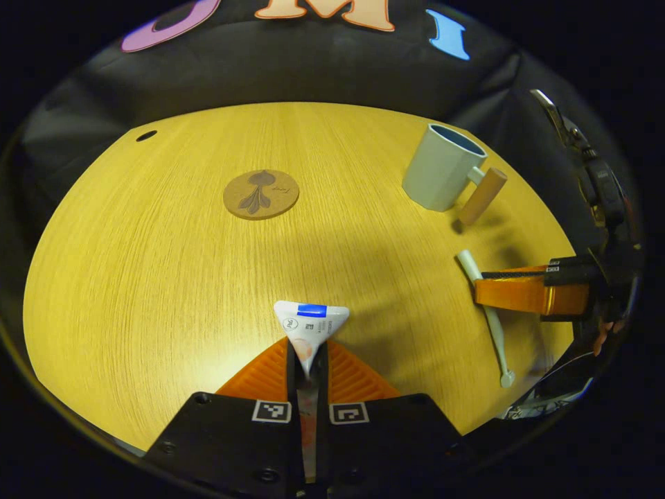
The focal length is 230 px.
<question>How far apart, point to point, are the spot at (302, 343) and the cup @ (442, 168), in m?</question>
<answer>0.233</answer>
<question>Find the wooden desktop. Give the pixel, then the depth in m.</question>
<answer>(145, 264), 0.159 m</answer>
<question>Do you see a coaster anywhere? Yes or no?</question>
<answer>yes</answer>
